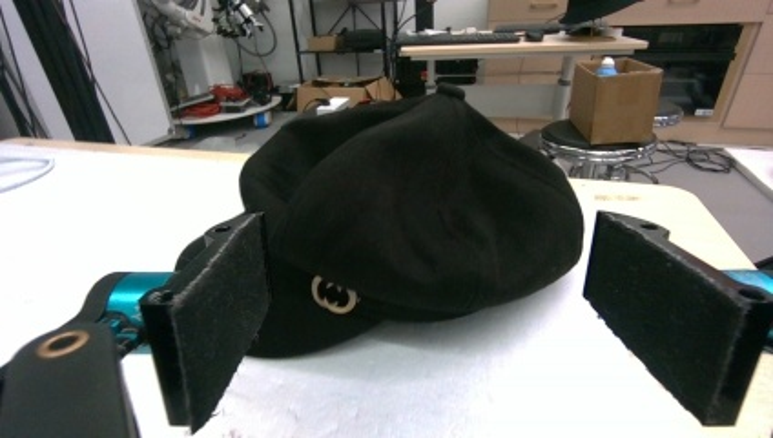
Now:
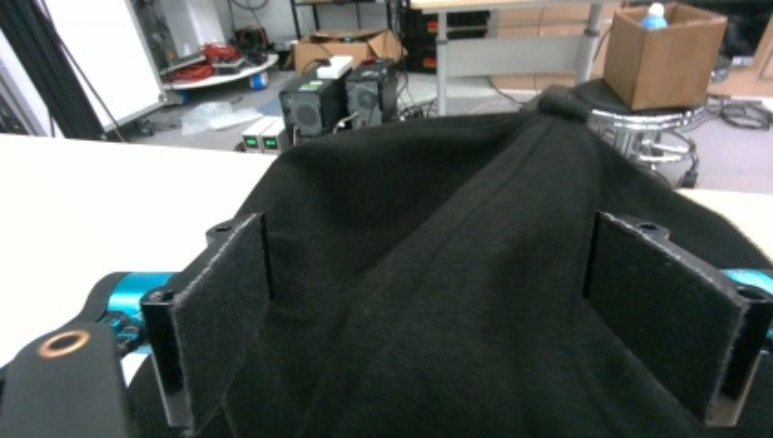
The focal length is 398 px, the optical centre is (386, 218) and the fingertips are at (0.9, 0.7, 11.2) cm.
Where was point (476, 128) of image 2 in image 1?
[399, 106]
